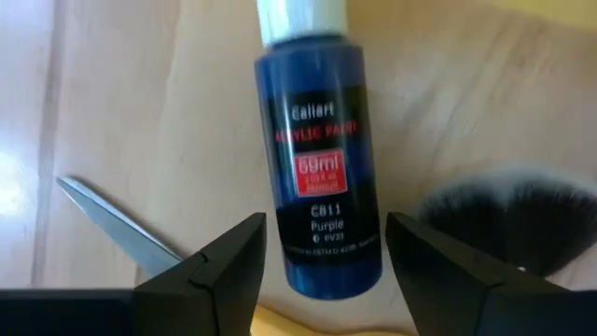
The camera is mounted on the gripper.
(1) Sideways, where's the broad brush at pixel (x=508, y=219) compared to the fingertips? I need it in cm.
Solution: 6.8 cm right
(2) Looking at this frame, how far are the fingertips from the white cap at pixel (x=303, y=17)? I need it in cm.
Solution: approximately 6.8 cm
